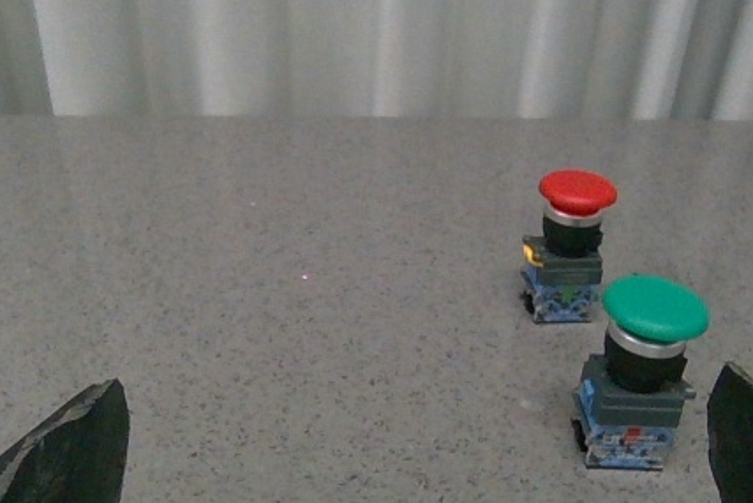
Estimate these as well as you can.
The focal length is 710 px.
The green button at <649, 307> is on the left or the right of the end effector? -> Right.
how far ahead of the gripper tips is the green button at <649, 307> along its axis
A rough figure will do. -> 13 cm.
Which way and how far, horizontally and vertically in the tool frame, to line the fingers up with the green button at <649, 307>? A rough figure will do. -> Right: 10 cm and down: 8 cm.
